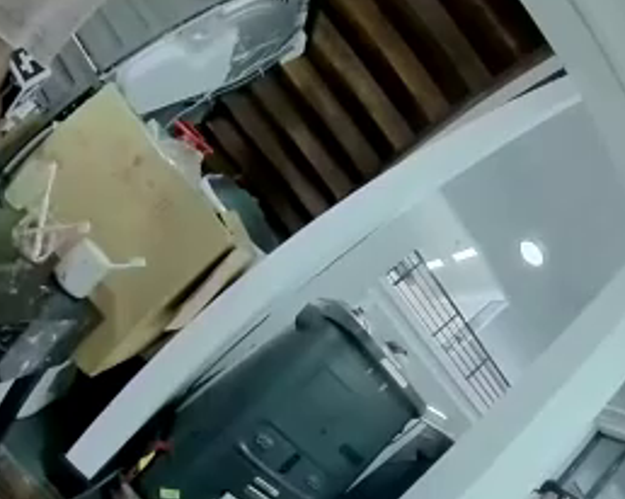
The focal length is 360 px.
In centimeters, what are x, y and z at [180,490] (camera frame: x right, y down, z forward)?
(-47.5, 70.3, 104.7)

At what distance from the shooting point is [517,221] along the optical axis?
539.4 cm

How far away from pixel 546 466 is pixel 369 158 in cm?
201.8

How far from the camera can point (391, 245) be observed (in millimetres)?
2510

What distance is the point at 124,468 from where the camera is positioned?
113.4 centimetres

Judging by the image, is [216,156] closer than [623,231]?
Yes

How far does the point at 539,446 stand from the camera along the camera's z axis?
2.761 feet

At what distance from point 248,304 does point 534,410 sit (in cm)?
91.4

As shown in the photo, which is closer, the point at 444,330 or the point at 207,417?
the point at 207,417

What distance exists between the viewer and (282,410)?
3.677 ft

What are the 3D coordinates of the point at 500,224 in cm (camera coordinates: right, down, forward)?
(290.6, -55.9, 555.1)

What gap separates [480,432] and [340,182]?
74.66 inches

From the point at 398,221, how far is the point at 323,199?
0.54 m

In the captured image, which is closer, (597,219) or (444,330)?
(597,219)

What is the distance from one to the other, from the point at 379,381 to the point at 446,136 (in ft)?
2.82

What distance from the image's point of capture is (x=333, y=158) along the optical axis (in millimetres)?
2581

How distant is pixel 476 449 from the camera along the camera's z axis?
944 millimetres

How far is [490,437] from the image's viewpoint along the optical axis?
0.94 m

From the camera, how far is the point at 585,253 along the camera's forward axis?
15.132 ft

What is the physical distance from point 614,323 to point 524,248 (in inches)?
197.82

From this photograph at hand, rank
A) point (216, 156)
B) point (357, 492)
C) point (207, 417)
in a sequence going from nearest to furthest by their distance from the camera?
point (207, 417), point (357, 492), point (216, 156)

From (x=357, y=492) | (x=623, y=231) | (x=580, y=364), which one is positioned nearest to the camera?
(x=580, y=364)

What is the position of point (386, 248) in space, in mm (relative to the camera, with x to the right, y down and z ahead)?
(480, -19, 2506)
